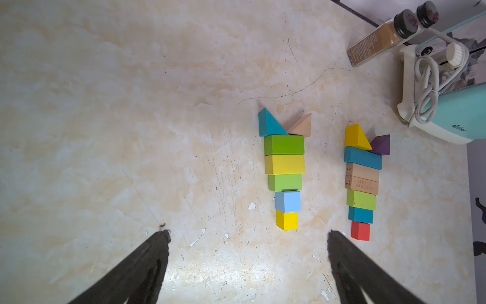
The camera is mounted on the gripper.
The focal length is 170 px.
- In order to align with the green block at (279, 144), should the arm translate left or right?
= right
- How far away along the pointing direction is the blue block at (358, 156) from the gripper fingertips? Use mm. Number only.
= 235
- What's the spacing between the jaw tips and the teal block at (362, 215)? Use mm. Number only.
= 338
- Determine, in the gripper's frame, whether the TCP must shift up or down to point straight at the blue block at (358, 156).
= down
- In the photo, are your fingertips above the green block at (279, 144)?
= no
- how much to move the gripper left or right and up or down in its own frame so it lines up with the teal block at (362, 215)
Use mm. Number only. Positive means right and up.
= +230, -176
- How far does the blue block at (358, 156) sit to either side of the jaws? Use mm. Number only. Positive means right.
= +231
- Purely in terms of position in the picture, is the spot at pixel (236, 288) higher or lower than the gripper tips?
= lower
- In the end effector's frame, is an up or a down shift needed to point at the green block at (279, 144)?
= down
